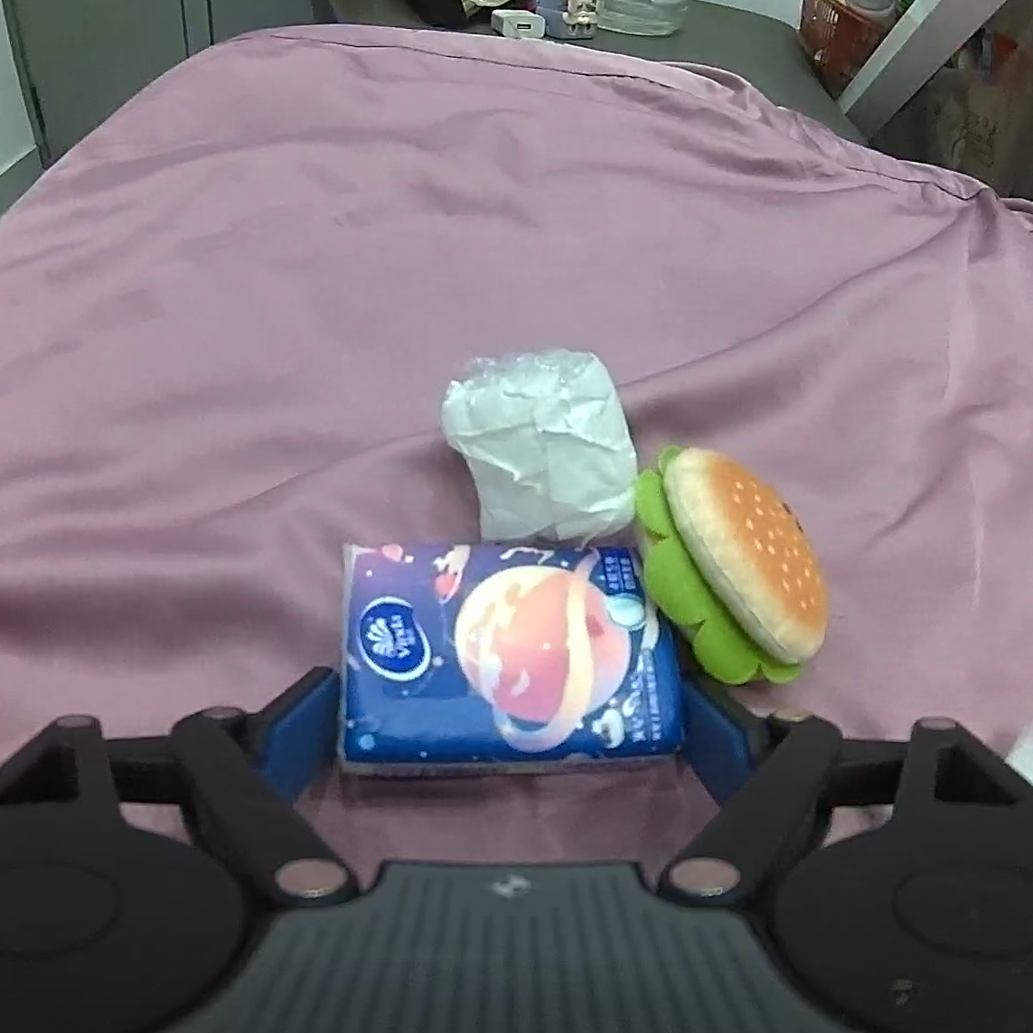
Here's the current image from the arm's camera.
- Which way would a fan aimed from the blue tissue pack seen at 483,659 at the burger plush seen at 729,565 push the air, left or right as seen by the camera?
- Right
- Dragging the mouse pointer from the burger plush seen at 729,565 to the blue tissue pack seen at 483,659 in this image, which way would it move, left or right?
- Left
